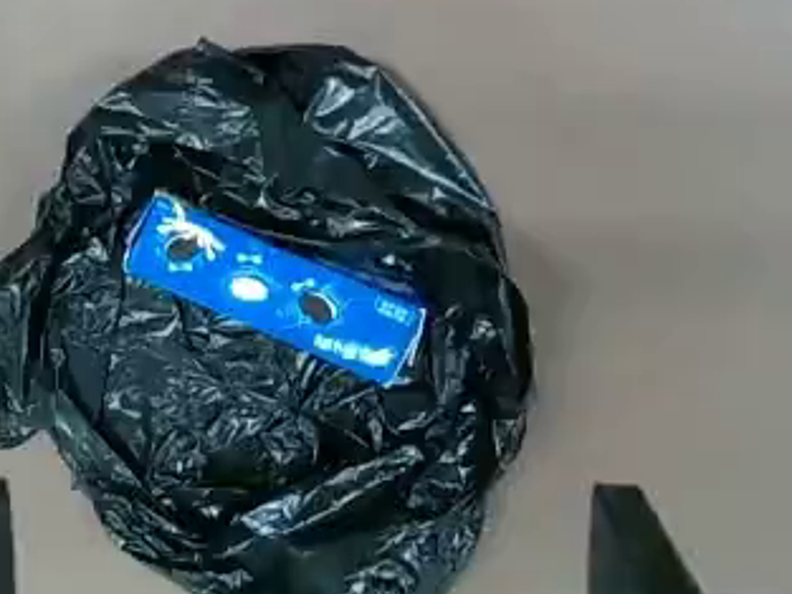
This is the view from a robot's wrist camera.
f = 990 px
Operator: I'm curious how wide the bag @ <256, 347> is.
Robot: 13.1 inches.
Operator: What is the depth value of the bag @ <256, 347>?
Robot: 25.6 inches.
